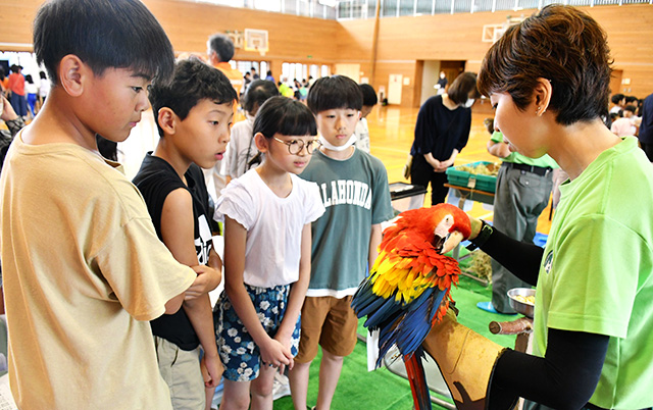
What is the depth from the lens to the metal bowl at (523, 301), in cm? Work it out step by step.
Edges: (528, 288), (528, 318)
True span parallel to the image plane ~ 10.0 cm
Apparent span = 318 - 288 = 30 px
Focal length ~ 420 px
Depth = focal length * true span / apparent span = 420 * 10.0 / 30 = 140.0 cm
